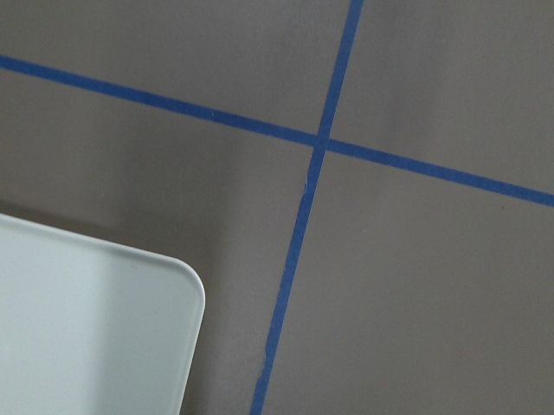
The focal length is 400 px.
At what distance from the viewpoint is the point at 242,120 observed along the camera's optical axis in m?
0.329

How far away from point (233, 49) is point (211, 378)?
276 mm

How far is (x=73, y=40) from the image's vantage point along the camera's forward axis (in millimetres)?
322

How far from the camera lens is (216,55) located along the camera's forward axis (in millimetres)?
326

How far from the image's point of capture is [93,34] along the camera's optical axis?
32.2cm

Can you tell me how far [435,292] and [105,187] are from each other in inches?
11.49

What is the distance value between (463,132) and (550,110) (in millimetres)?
76

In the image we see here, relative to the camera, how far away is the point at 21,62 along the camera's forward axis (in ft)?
1.056

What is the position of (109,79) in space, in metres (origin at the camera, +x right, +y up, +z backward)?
(-0.137, 0.103, -0.325)

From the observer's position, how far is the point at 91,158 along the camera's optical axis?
32.8 cm

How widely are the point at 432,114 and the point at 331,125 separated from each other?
0.085 metres

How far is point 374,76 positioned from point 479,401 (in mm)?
295

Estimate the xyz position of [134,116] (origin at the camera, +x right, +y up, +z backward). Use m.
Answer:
(-0.117, 0.074, -0.327)

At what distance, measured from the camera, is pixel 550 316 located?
34.5 cm

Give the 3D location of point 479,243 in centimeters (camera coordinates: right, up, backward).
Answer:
(17.3, -3.2, -34.0)

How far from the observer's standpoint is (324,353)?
34.2 centimetres

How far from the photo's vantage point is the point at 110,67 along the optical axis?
32.4cm

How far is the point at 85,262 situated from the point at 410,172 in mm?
280
